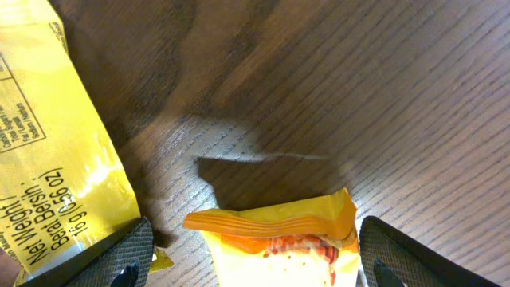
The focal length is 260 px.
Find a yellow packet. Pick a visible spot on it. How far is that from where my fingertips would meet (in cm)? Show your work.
Where the fingertips would meet: pixel (252, 237), depth ≈ 9.5 cm
Yellow packet: pixel (284, 244), depth ≈ 8.4 cm
Forward = object depth − fingertip depth = 8.4 − 9.5 = -1.1 cm
Right of the fingertips ≈ 1.0 cm
Down from the fingertips ≈ -0.2 cm
Distance = √(forward² + right² + down²) = √((-1.1)² + 1.0² + (-0.2)²) = 1.5 cm
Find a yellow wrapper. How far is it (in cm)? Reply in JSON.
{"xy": [68, 200], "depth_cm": 7.5}
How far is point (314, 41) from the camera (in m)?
0.088
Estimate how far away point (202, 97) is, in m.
0.095
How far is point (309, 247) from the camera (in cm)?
8.3
